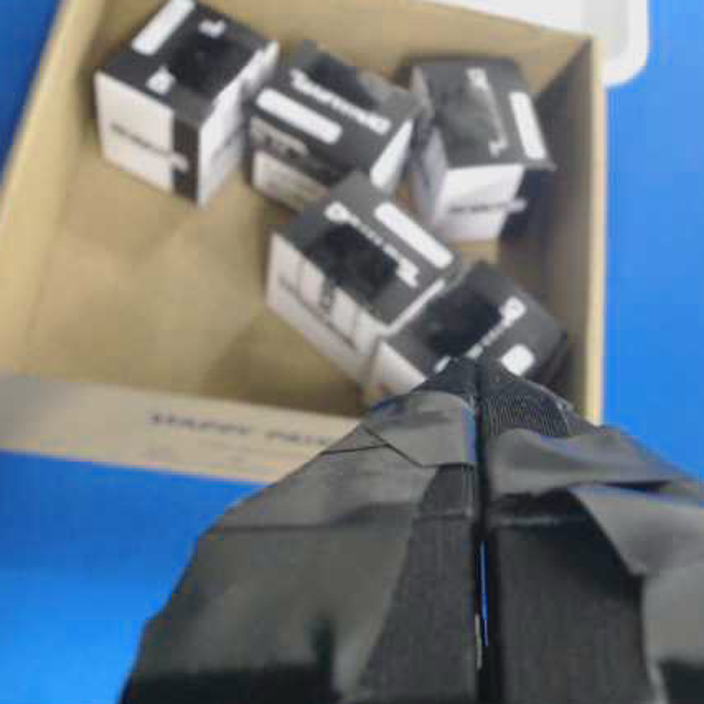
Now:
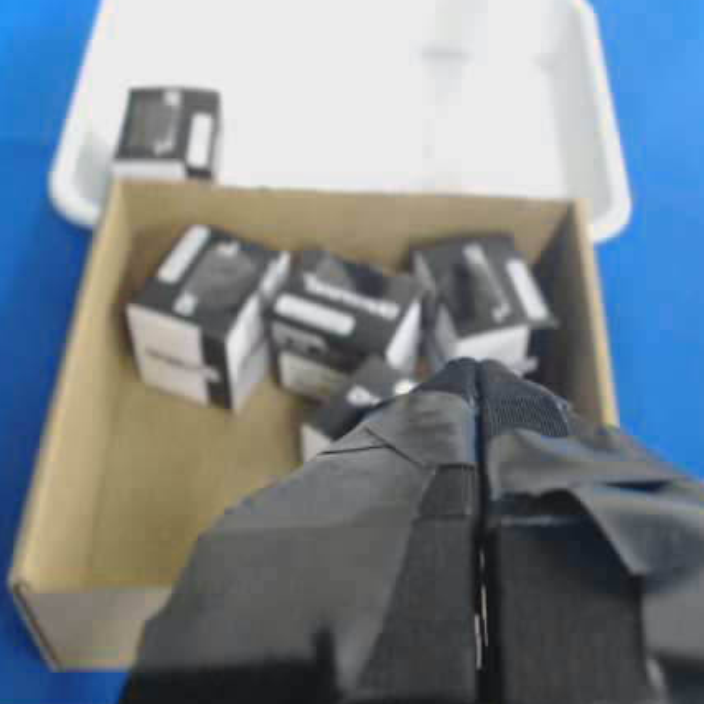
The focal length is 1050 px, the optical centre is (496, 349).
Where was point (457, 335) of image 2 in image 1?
[448, 164]
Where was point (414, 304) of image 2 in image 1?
[407, 121]
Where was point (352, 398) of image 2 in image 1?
[328, 213]
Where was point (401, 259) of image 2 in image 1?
[398, 70]
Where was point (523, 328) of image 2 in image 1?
[518, 167]
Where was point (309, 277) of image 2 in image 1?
[297, 74]
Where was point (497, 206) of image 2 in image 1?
[509, 29]
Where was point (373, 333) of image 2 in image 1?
[359, 147]
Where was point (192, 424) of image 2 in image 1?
[151, 210]
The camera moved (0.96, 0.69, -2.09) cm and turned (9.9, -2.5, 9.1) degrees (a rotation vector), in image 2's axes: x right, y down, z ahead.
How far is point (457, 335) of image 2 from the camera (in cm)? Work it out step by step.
Match in image 1: (448, 164)
Lens distortion: small
Without the rotation = (448, 164) rotated by (-9.9, 2.5, -9.1) degrees = (480, 353)
Parallax in x = 480 - 457 = 23 px
Pixels from centre = 480 - 496 = -16 px
Depth = (focal length × move right - pixels from centre × move ahead) / parallax = (1050 × 0.96 - (-16) × (-2.09)) / 23 = (1008 - 33.44) / 23 = 974.56 / 23 = 42.4 cm
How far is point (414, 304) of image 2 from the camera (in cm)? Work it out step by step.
Match in image 1: (407, 121)
Lens distortion: small
Without the rotation = (407, 121) rotated by (-9.9, 2.5, -9.1) degrees = (434, 318)
Parallax in x = 434 - 414 = 20 px
Pixels from centre = 434 - 496 = -62 px
Depth = (focal length × move right - pixels from centre × move ahead) / parallax = (1050 × 0.96 - (-62) × (-2.09)) / 20 = (1008 - 129.58) / 20 = 878.42 / 20 = 43.9 cm
